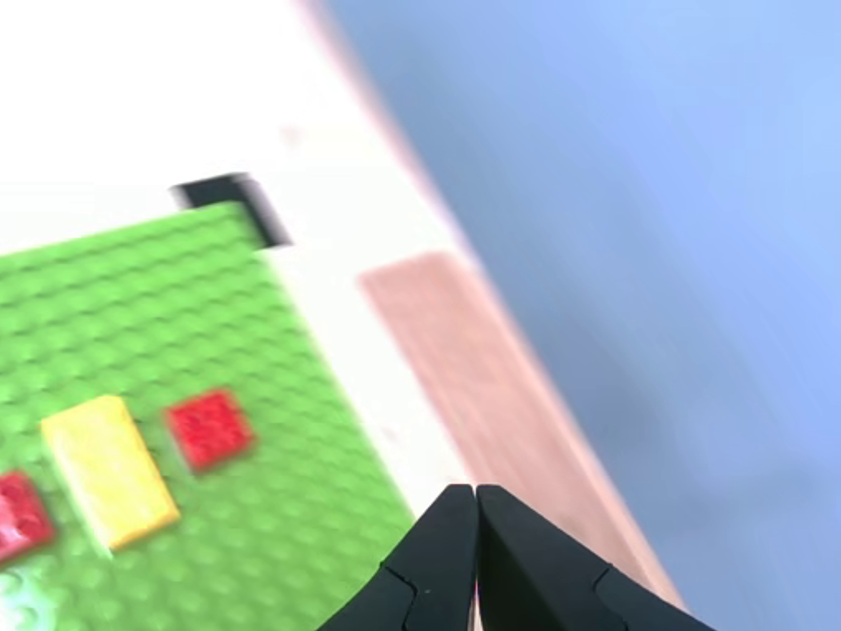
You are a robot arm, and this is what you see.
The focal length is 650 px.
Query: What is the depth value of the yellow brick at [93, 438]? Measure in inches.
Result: 12
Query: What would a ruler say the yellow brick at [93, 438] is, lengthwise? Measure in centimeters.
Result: 7
